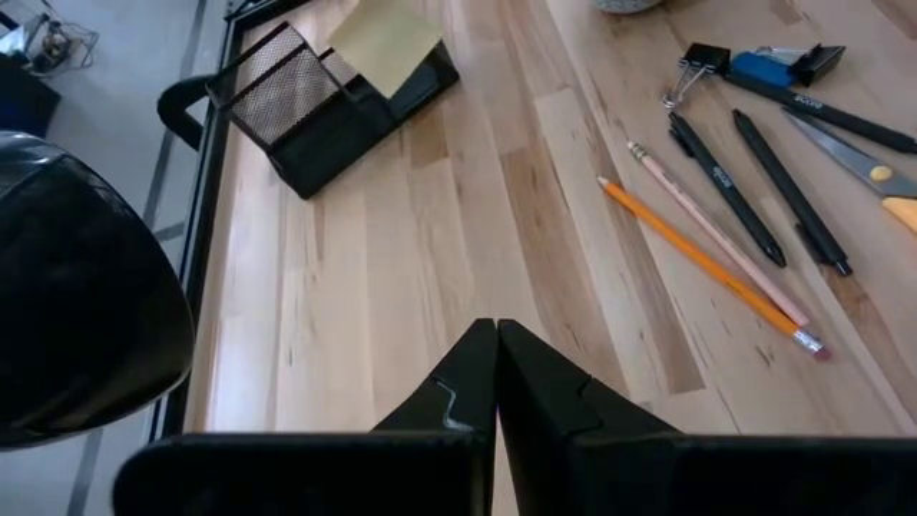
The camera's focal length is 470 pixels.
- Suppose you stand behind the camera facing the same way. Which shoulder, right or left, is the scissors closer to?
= right
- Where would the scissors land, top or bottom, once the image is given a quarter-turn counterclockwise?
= top
